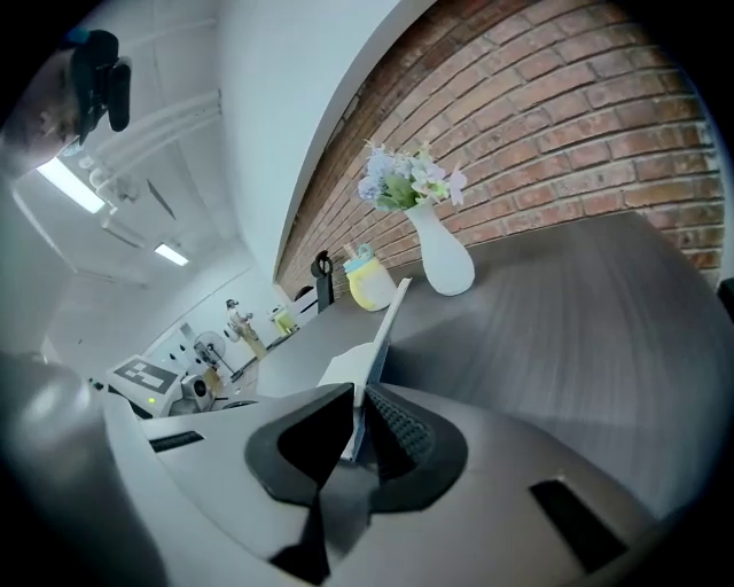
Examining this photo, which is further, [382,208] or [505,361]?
[382,208]

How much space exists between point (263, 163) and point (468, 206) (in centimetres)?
127.2

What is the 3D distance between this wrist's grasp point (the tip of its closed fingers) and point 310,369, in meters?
0.371

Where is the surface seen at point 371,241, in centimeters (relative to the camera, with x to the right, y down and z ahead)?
(4.1, -30.5, 90.8)

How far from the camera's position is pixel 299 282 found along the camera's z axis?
8.410ft

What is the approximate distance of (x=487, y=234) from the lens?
0.468 m

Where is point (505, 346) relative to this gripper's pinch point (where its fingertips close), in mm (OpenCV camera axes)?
(186, 9, 72)

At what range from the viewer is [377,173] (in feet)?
0.772

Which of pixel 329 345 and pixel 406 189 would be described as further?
pixel 329 345

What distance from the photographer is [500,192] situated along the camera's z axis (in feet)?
1.207

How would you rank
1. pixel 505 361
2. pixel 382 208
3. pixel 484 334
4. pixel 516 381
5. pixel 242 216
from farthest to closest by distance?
pixel 242 216 → pixel 382 208 → pixel 484 334 → pixel 505 361 → pixel 516 381

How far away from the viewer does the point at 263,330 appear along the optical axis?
4017 millimetres

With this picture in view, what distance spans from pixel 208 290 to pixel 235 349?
1.632 meters

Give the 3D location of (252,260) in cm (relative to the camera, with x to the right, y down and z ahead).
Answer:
(-288.7, -96.7, 403.3)

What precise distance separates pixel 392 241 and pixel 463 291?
1.742 ft

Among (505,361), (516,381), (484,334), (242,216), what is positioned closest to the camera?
(516,381)

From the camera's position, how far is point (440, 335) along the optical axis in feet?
0.896

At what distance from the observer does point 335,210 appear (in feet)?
3.113

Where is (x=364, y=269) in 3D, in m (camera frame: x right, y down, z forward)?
(0.002, -0.076, 0.472)

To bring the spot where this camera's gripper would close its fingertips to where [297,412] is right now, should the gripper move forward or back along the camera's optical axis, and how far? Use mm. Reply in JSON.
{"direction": "back", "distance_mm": 37}

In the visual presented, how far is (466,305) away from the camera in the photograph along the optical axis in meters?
0.297

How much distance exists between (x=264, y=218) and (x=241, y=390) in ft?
10.273

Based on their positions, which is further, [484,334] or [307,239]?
[307,239]

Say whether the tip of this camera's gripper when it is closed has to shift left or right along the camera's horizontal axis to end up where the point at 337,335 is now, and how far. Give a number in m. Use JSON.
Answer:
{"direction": "left", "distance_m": 0.073}

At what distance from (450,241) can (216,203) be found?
388.0 centimetres

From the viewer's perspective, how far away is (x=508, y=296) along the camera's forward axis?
24.3cm

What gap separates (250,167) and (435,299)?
5.525ft
